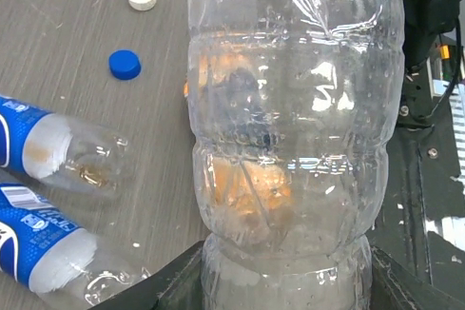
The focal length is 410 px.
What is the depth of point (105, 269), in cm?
28.6
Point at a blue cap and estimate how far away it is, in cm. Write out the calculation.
Pixel: (125, 64)
Opposite edges: (109, 64), (140, 64)
Span in pixels = 140 - 109 = 31 px
True span ~ 3.0 cm
Depth = focal length * true span / span in pixels = 410 * 3.0 / 31 = 39.7 cm
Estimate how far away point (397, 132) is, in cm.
43.4
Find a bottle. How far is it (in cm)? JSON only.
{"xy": [35, 142], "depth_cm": 31.4}
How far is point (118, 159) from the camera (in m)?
0.34
